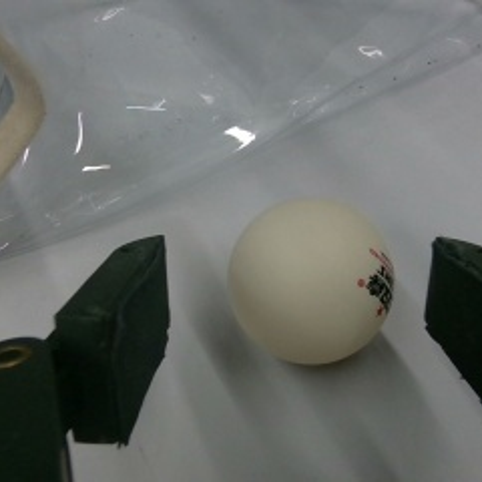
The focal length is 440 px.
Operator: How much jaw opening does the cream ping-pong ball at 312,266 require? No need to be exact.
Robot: About 36 millimetres.
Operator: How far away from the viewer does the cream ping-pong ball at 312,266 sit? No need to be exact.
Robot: About 91 millimetres.
